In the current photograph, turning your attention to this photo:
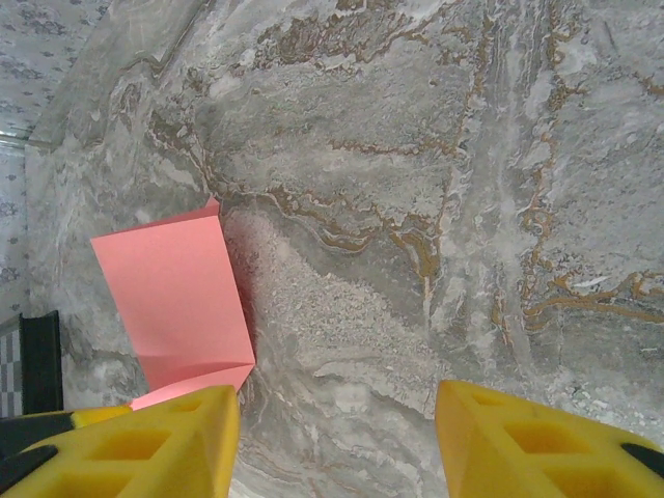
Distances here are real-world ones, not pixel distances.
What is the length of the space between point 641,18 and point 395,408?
0.177 meters

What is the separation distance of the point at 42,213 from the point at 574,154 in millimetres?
713

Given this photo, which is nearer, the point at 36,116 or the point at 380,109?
the point at 380,109

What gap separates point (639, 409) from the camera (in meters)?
0.130

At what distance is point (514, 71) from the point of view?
0.516 ft

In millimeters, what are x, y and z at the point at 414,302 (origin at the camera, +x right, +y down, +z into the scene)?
(37, 24, 185)

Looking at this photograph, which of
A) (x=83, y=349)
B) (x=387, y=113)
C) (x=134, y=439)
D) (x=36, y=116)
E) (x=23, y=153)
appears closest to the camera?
(x=134, y=439)

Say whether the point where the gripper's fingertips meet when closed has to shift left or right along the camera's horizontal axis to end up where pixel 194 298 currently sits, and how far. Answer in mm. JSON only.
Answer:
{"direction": "left", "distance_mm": 89}

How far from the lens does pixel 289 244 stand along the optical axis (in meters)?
0.241

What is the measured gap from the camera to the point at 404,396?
189mm

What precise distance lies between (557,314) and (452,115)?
91 millimetres

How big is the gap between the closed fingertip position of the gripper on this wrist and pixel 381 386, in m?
0.111

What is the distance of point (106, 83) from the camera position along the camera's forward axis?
444mm

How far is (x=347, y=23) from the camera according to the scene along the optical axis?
8.44 inches

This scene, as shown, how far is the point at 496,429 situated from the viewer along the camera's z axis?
0.224 feet

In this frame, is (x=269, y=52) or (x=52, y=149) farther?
(x=52, y=149)

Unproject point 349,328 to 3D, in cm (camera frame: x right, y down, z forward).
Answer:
(0.8, 4.1, 21.1)

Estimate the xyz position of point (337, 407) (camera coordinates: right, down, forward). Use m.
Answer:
(0.002, 0.084, 0.215)

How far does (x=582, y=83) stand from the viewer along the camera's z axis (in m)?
0.142

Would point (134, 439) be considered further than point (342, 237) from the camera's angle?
No

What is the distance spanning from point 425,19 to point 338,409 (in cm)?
19.7

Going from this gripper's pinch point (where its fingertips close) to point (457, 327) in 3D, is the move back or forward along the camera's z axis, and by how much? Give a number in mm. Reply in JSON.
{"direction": "forward", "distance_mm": 78}

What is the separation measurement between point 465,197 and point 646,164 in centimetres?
6.1

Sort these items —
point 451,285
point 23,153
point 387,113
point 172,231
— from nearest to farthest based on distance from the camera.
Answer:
point 451,285
point 387,113
point 172,231
point 23,153

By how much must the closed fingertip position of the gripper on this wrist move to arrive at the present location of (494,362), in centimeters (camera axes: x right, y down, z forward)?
(6.3, 1.0, 6.8)

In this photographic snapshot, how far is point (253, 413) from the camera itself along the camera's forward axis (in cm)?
26.3

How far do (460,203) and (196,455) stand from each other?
5.49 inches
